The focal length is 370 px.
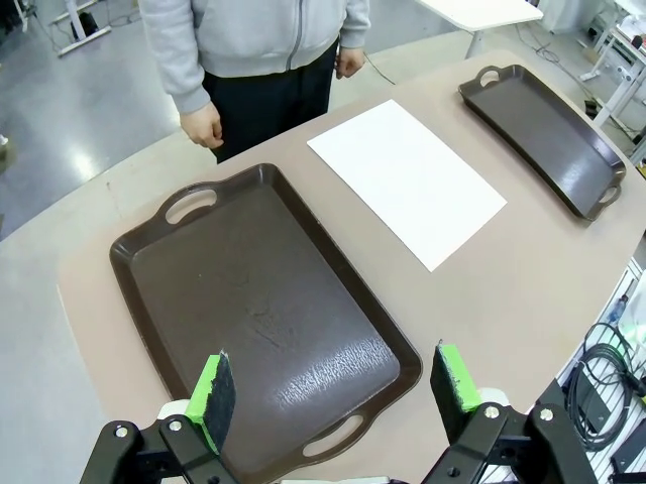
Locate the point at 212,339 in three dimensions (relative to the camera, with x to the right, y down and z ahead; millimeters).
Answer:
(-140, 128, 447)

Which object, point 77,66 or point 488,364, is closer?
point 488,364

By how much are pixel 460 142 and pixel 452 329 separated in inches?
14.13

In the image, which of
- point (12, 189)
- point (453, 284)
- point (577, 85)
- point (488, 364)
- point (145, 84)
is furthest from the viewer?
point (577, 85)

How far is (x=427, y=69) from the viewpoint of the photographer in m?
2.199

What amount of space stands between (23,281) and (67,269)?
4.533 ft

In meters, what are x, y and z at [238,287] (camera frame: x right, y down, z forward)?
(-0.111, 0.064, 0.482)

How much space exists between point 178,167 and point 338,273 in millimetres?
1480

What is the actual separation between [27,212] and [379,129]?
1.939 meters

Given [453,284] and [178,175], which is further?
[178,175]

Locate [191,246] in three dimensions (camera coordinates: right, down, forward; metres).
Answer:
(-0.187, 0.008, 0.506)

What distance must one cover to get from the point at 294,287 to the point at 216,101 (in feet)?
1.567

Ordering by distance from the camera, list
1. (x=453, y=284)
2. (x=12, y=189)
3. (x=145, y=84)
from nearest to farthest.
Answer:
(x=453, y=284)
(x=12, y=189)
(x=145, y=84)

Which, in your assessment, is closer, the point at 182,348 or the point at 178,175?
the point at 182,348

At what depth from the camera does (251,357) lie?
0.442m

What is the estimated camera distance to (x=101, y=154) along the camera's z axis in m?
1.729

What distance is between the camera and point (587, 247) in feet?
1.820

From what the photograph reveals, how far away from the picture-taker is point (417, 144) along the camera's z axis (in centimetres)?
62.6

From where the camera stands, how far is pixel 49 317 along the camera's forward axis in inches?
51.33

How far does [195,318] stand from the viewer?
45.9 cm

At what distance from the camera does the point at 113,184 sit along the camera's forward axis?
1.647 metres

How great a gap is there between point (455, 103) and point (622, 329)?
25.49 inches

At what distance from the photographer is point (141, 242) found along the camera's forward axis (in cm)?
50.0
